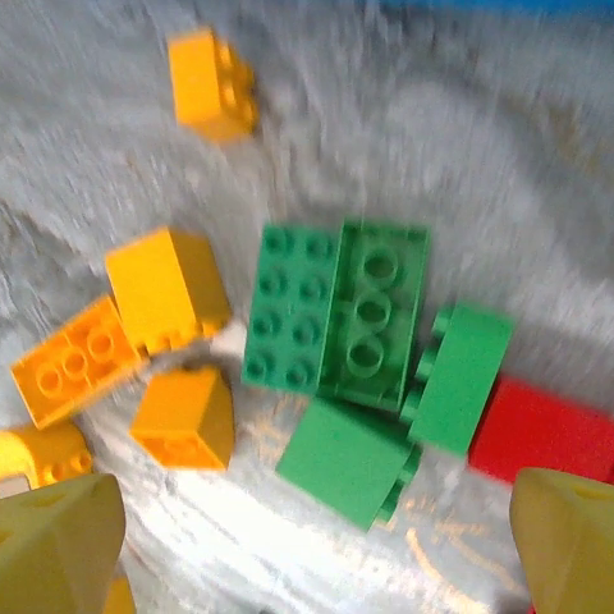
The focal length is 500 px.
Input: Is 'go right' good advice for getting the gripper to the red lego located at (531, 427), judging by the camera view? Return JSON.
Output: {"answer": "yes"}
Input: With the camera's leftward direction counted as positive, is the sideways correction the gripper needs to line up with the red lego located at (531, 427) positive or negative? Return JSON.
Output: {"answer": "negative"}
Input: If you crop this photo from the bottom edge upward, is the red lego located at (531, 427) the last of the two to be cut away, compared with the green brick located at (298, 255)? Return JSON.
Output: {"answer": "no"}
